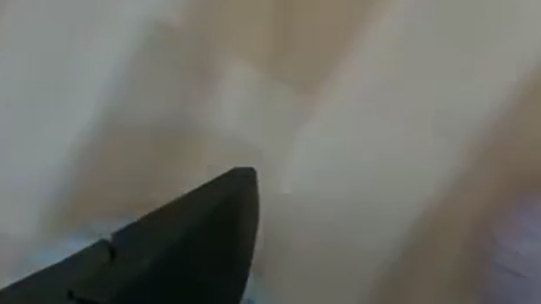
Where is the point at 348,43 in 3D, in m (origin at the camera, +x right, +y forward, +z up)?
(0.020, 0.146, 0.028)

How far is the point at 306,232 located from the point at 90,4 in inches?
3.47

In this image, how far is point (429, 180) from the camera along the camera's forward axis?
171 mm

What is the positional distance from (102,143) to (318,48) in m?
0.060

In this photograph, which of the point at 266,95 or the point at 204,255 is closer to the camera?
the point at 204,255

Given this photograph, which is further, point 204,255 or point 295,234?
point 295,234

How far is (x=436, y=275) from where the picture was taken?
19.3cm

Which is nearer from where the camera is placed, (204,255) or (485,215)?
(204,255)

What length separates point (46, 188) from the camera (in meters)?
0.162

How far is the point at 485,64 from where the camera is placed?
15.2 centimetres

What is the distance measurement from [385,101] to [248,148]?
4.0 cm

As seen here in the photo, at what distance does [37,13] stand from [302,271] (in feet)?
0.345

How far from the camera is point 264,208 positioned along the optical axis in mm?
172

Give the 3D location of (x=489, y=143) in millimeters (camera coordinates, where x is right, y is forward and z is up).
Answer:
(67, 166, 2)

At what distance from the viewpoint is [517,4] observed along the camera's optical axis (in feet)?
0.469

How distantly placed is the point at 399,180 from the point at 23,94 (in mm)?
102

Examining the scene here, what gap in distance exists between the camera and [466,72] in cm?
15.3

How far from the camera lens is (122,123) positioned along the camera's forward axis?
6.03 inches

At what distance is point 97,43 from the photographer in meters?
0.141

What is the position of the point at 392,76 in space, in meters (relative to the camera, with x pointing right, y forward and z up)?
(0.033, 0.152, 0.020)

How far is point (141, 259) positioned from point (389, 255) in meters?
0.126
